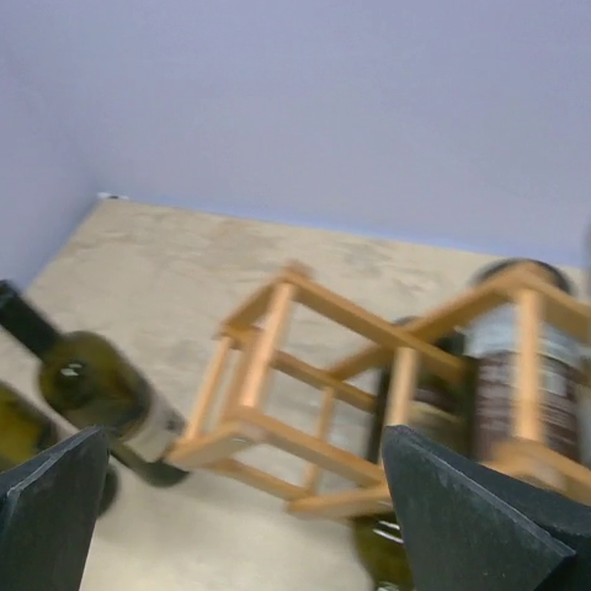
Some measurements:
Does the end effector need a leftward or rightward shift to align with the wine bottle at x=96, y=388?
It's left for the wine bottle at x=96, y=388.
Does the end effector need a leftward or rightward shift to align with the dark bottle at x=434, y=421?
It's right for the dark bottle at x=434, y=421.
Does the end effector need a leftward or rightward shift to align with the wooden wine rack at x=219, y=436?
It's left for the wooden wine rack at x=219, y=436.
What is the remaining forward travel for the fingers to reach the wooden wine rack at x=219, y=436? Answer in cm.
That'd be 10.0 cm.
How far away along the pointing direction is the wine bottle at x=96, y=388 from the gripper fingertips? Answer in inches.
7.4 in from the fingertips.
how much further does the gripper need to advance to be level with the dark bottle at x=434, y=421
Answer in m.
Roughly 0.133 m.
